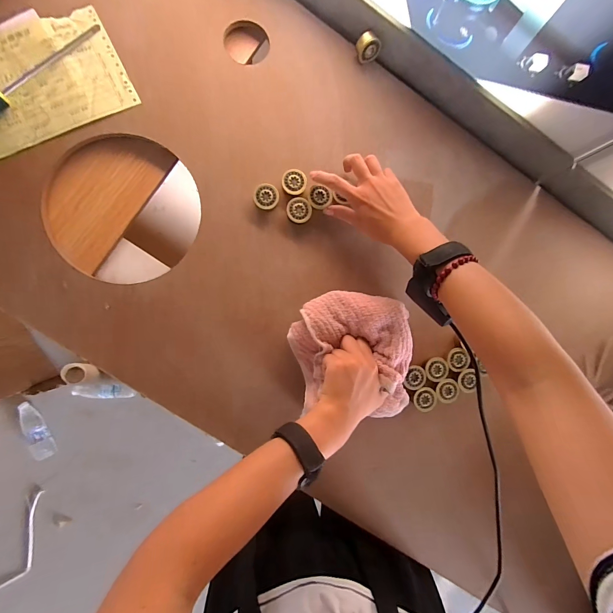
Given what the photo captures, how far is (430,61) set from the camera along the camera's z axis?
42.3 cm

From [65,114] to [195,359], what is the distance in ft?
1.164

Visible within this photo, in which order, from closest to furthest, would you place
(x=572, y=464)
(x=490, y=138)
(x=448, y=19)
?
(x=572, y=464) < (x=448, y=19) < (x=490, y=138)

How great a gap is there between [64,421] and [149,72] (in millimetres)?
1334

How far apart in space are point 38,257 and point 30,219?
0.050 m

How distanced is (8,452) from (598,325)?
1.783 metres

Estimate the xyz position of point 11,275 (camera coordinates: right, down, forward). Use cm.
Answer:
(-37.8, -3.9, 40.1)

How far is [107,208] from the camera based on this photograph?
428 mm

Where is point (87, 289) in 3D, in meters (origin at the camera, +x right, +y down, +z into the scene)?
(-0.287, -0.022, 0.409)

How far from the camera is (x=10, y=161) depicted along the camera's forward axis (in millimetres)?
401

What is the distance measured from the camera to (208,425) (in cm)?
43.3

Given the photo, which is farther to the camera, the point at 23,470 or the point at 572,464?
the point at 23,470

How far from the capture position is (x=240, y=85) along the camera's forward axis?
0.432m

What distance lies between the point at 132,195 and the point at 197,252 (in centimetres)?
12.7

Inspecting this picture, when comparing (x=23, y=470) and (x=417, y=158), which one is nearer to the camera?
(x=417, y=158)

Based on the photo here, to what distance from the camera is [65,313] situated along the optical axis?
405 millimetres

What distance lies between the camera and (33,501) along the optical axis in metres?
1.170

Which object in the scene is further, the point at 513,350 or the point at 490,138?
the point at 490,138

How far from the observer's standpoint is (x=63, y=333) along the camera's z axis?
407 millimetres

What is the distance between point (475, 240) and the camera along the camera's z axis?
1.575 ft

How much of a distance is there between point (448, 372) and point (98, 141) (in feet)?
1.902

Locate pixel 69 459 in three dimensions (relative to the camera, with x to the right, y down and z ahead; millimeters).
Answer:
(-943, 610, 1242)

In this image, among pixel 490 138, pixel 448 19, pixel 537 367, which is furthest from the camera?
pixel 490 138
